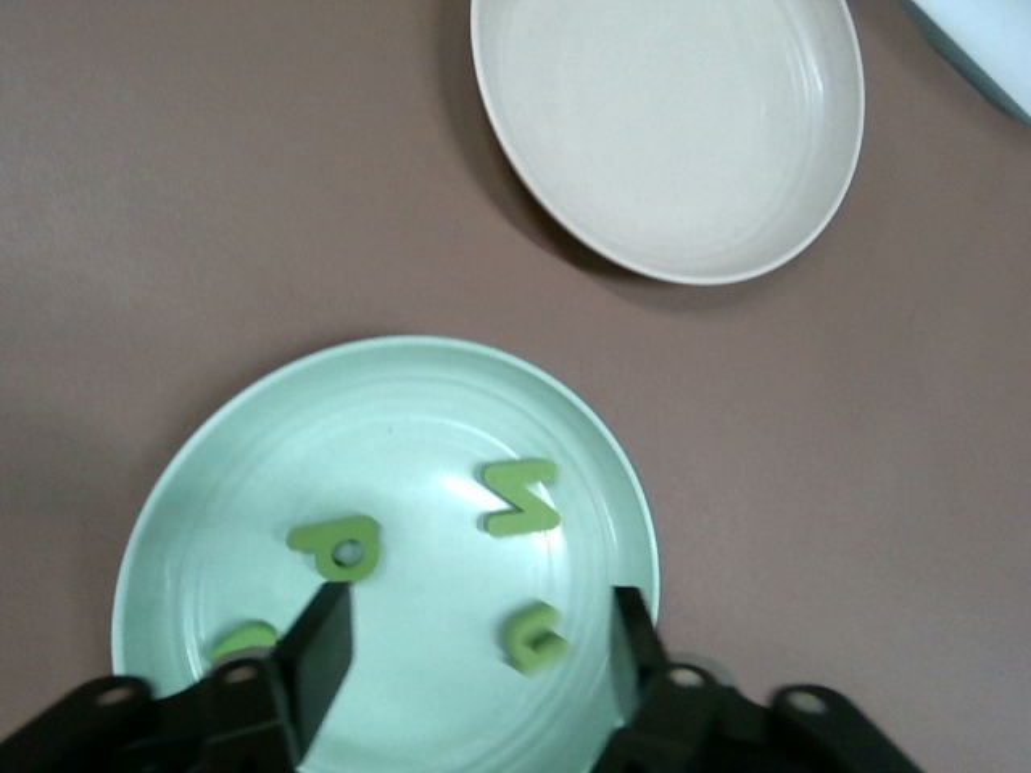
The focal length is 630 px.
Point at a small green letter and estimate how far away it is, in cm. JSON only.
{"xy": [532, 640], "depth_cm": 25.8}
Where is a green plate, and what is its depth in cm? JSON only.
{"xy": [421, 437], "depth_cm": 24.8}
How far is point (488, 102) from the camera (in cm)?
24.2
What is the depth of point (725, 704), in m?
0.109
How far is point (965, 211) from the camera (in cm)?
35.9
